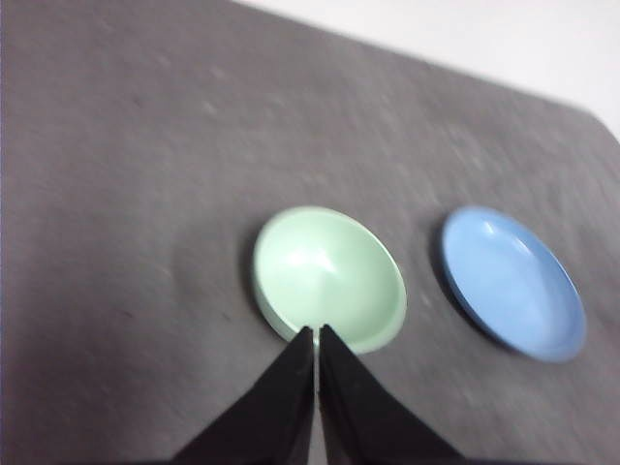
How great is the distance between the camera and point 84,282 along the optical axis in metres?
0.331

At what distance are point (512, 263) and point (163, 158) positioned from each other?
43.5 cm

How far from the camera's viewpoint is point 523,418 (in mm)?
433

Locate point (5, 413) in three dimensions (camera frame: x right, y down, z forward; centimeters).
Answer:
(-18.9, 10.9, 26.5)

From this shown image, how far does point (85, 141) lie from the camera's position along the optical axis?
15.87 inches

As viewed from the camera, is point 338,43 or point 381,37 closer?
point 338,43

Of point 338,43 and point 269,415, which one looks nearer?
point 269,415

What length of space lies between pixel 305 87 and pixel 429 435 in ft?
1.916

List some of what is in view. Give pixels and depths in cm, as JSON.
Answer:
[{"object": "green bowl", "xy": [329, 277], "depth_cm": 41.8}, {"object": "blue plate", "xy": [513, 281], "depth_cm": 54.3}]

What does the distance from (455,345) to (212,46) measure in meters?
0.467

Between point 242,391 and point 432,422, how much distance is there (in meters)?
0.172

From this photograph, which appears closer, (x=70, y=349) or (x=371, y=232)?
(x=70, y=349)

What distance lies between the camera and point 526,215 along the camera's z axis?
2.164ft

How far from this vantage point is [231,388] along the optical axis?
0.331 meters

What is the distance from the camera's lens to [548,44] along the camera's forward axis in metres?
0.877

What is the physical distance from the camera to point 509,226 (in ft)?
1.902

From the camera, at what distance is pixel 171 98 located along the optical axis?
484 mm

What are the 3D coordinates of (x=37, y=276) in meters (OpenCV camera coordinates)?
(-0.202, 0.031, 0.319)
